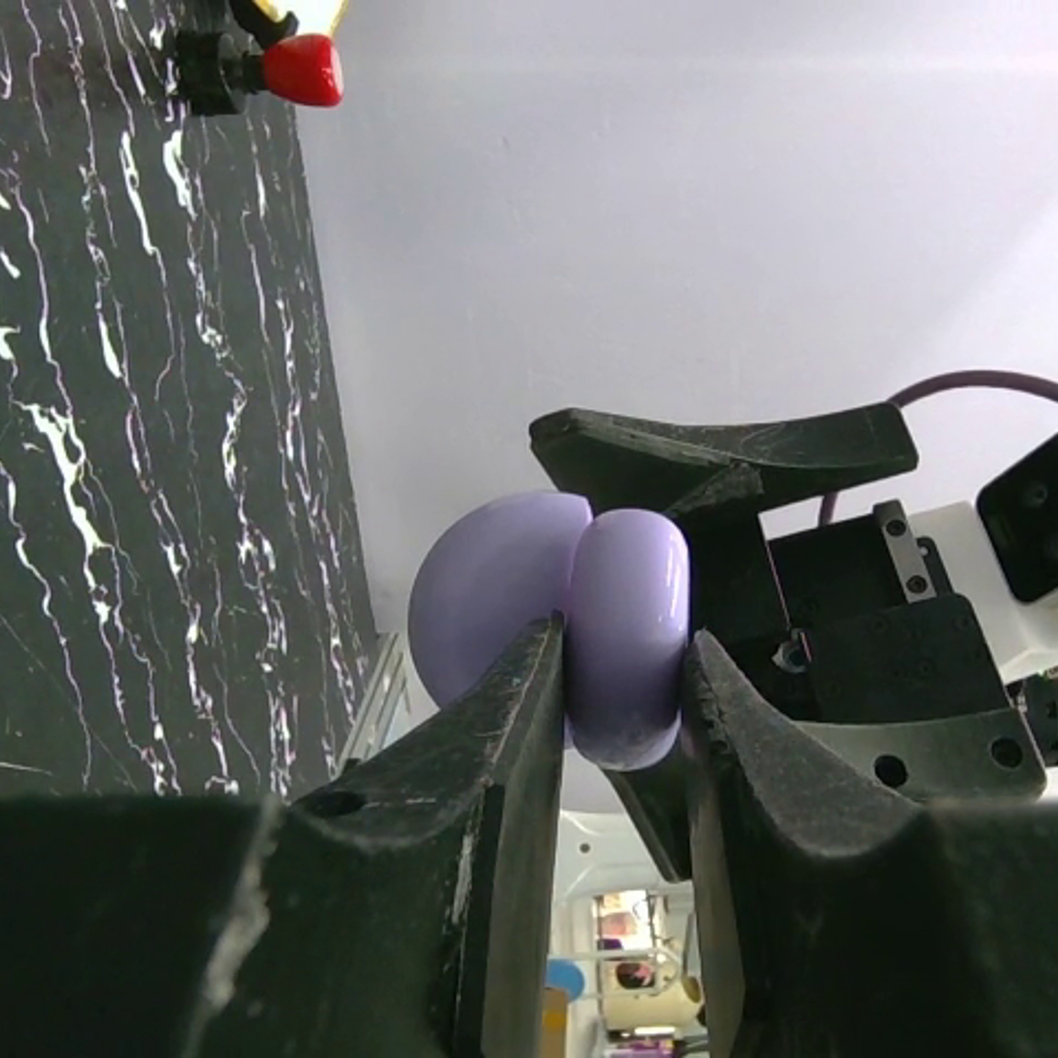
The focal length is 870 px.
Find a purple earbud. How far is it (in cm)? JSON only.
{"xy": [627, 616], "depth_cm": 13.5}
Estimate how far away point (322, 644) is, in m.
0.633
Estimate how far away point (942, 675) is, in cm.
23.9
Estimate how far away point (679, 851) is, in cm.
21.7
